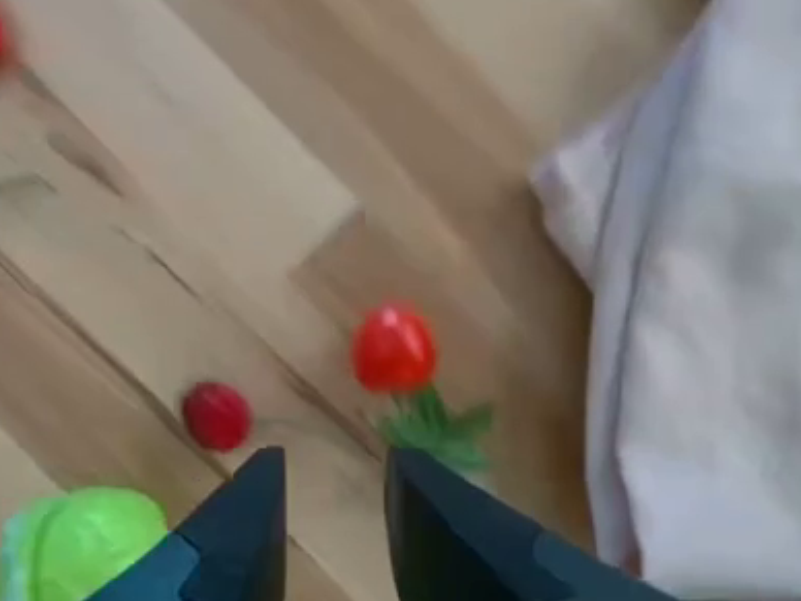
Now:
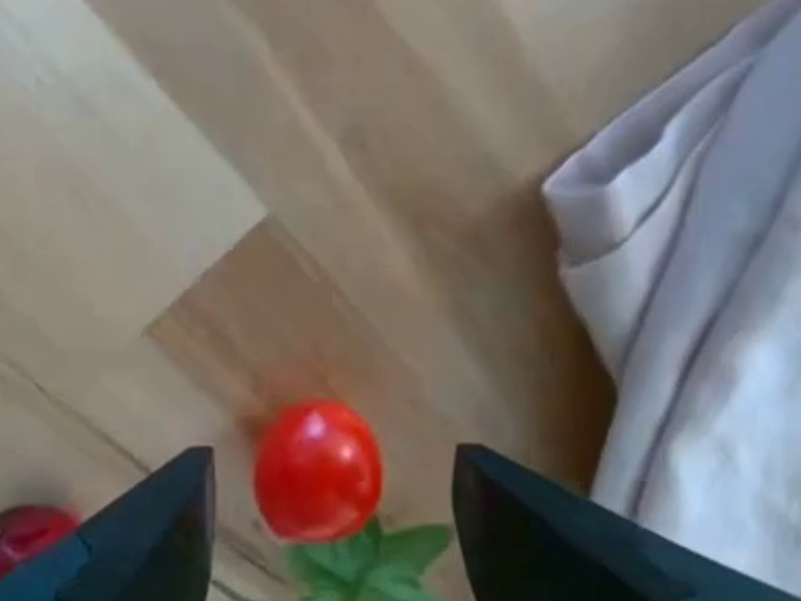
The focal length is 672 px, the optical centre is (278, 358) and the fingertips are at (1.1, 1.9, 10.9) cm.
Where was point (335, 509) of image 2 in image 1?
[404, 373]
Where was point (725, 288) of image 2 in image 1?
[648, 216]
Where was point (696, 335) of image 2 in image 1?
[636, 248]
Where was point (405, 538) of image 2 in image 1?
[462, 422]
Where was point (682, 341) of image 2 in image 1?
[627, 253]
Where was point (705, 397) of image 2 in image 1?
[653, 290]
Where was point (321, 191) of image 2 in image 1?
[389, 189]
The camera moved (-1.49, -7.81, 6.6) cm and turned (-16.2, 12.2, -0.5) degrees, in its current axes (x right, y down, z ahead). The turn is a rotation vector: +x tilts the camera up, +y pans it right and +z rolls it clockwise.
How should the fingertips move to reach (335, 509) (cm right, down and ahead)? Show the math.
Same point in image 1: (404, 373)
Lens distortion: small
Corrected for the turn = (404, 373) rotated by (16.2, -12.2, 0.5) degrees = (261, 180)
Parallax in y = 180 − 509 = -329 px
Pixels from centre = 180 − 358 = -178 px
Depth = (focal length × move down − pixels from centre × move ahead) / parallax = (672 × (-7.81) − (-178) × 6.6) / (-329) = (-5248.32 − (-1174.8)) / (-329) = -4073.52 / (-329) = 12.4 cm
Right of the camera = (x − centre x) × depth / focal length = (335 − 278) × 12.4 / 672 = 1.1 cm
Down from the camera = (y − centre y) × depth / focal length = (509 − 358) × 12.4 / 672 = 2.8 cm
From the fingertips = (right, down, depth) − fingertips = (1.1, 2.8, 12.4) − (1.1, 1.9, 10.9) = (0.0, 0.9, 1.5) cm
Between the fingers? maybe
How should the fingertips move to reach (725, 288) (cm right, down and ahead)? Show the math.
Same point in image 1: (648, 216)
Lens distortion: small
Corrected for the turn = (648, 216) rotated by (16.2, -12.2, 0.5) degrees = (507, 25)
Parallax in y = 25 − 288 = -263 px
Pixels from centre = 25 − 358 = -333 px
Depth = (focal length × move down − pixels from centre × move ahead) / parallax = (672 × (-7.81) − (-333) × 6.6) / (-263) = (-5248.32 − (-2197.8)) / (-263) = -3050.52 / (-263) = 11.6 cm
Right of the camera = (x − centre x) × depth / focal length = (725 − 278) × 11.6 / 672 = 7.7 cm
Down from the camera = (y − centre y) × depth / focal length = (288 − 358) × 11.6 / 672 = -1.2 cm
From the fingertips = (right, down, depth) − fingertips = (7.7, -1.2, 11.6) − (1.1, 1.9, 10.9) = (6.6, -3.1, 0.7) cm
Between the fingers? no
